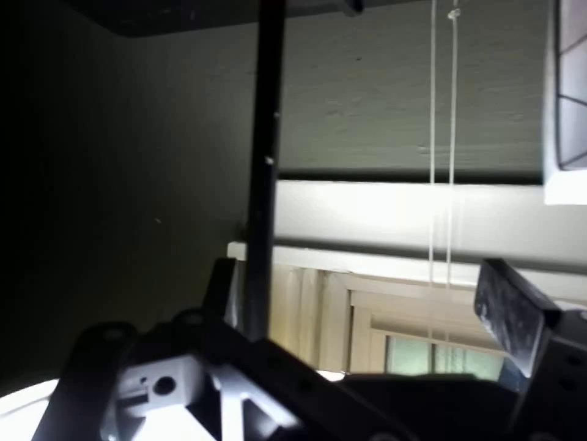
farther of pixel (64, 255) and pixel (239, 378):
pixel (64, 255)
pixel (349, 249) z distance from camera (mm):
398
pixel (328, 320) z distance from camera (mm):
454
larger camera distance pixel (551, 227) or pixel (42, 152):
pixel (42, 152)
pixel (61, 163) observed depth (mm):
581
